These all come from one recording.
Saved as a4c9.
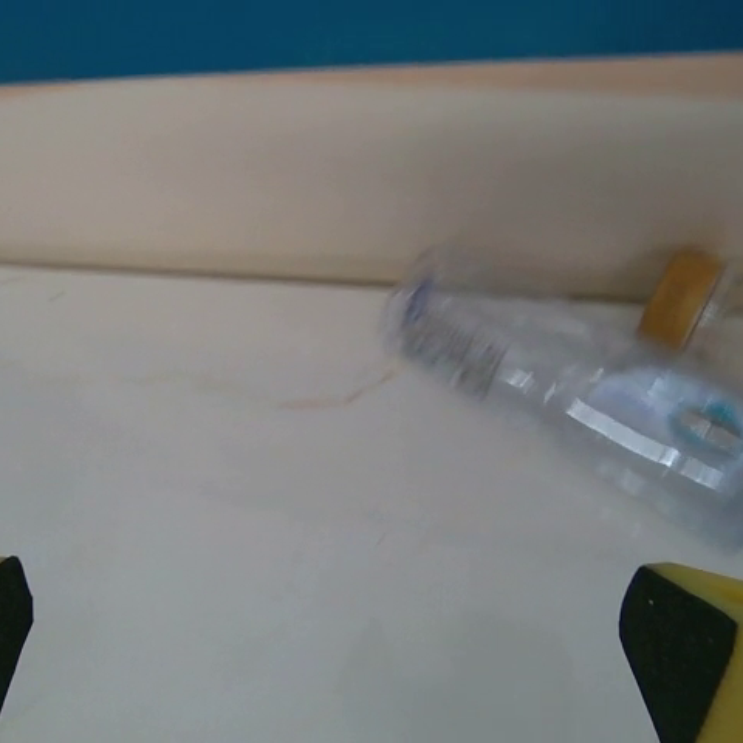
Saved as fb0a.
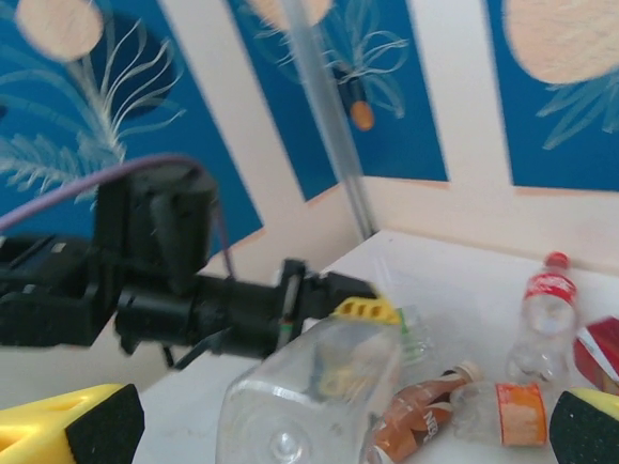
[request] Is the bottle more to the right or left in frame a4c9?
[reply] right
